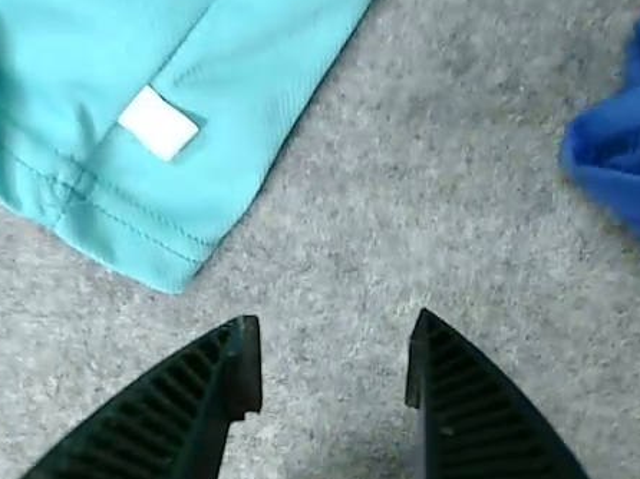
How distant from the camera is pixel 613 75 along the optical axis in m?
0.185

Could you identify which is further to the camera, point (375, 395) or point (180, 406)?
point (375, 395)

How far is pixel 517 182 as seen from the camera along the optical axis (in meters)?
0.195

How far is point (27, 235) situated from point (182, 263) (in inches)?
1.96

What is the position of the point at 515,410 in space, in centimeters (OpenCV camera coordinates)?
(3.0, 2.6, 10.2)

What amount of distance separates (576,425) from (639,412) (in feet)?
0.070

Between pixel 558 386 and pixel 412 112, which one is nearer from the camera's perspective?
pixel 412 112

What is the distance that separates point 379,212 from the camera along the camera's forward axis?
0.197 metres

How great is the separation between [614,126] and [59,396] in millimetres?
188

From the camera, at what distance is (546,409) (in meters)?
0.227

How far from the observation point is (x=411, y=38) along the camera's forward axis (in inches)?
7.01

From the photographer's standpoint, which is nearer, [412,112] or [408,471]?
[412,112]

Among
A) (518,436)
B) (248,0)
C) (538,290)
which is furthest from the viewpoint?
(538,290)

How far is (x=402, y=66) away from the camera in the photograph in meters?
0.181

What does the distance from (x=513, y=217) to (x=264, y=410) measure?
0.337ft

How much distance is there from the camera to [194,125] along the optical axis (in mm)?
183

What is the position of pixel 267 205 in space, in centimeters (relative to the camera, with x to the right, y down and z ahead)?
(-1.6, -1.0, 19.5)

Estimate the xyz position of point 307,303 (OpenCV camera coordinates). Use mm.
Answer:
(-4, 20, 207)

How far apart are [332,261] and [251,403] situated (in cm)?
8.3

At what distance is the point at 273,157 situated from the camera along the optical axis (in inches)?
7.37

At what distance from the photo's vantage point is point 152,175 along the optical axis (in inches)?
7.36

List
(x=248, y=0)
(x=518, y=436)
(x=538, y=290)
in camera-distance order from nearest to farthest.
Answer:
(x=518, y=436), (x=248, y=0), (x=538, y=290)

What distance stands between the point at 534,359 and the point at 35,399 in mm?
167
